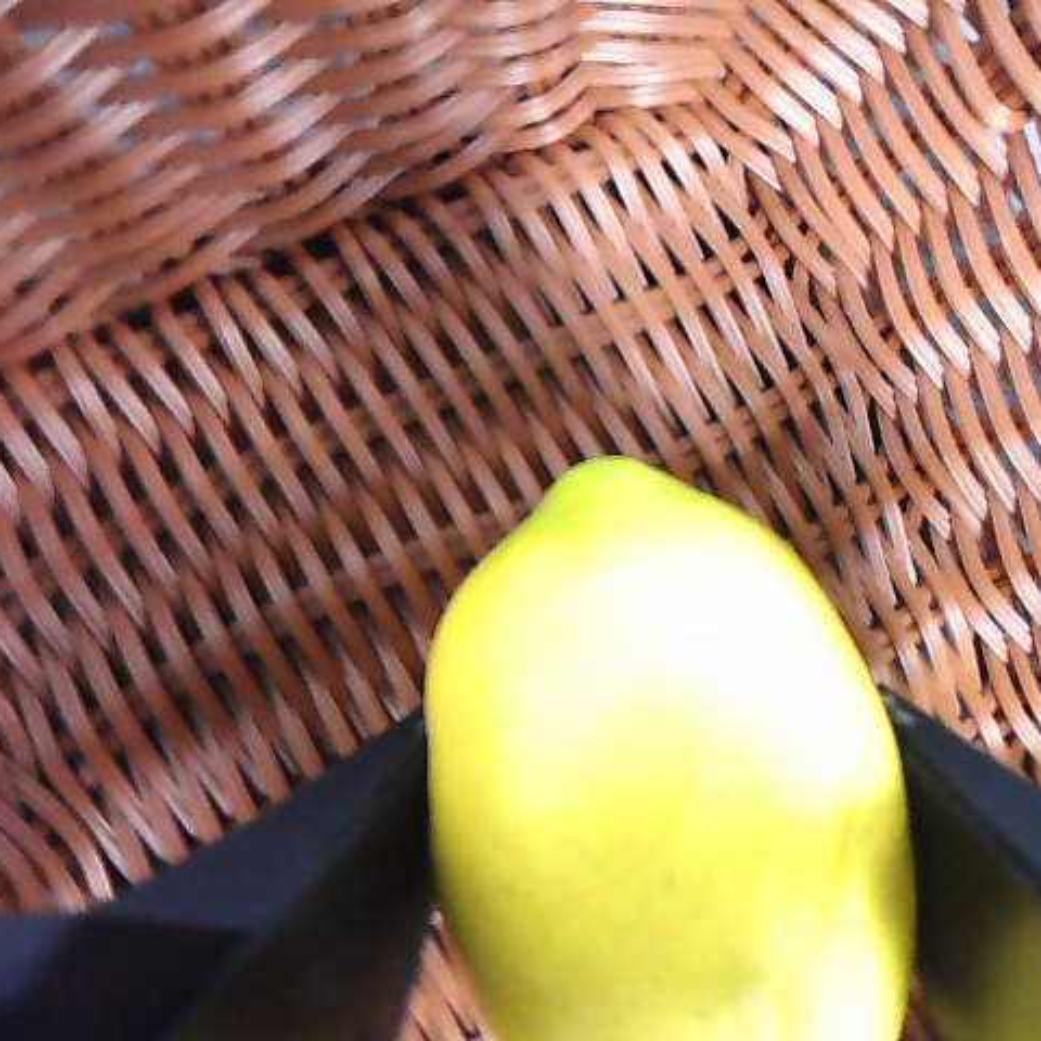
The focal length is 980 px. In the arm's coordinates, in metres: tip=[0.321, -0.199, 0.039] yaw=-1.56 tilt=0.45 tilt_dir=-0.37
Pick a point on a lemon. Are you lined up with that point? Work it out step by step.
Lemon: pixel (673, 757)
Where the gripper would land: (664, 720)
Offset right in the picture ≈ -0.006 m
Offset up in the picture ≈ 0.002 m
Picture right, in the arm's axes = (cos(yaw), sin(yaw)) = (cos(-1.56), sin(-1.56)) = (0.011, -1.000)
Picture up, in the arm's axes = (-sin(yaw), cos(yaw)) = (1.000, 0.011)
Move = offset right * picture right + offset up * picture up = -0.006 * (0.011, -1.000) + 0.002 * (1.000, 0.011) = (0.002, 0.006) m
New position = tip + move = (0.321, -0.199) + (0.002, 0.006) = (0.323, -0.193) m
Distance to move = sqrt(0.002^2 + 0.006^2) = 0.006 m
Lined up (within 0.02 m)? 0.006 < 0.02, so yes
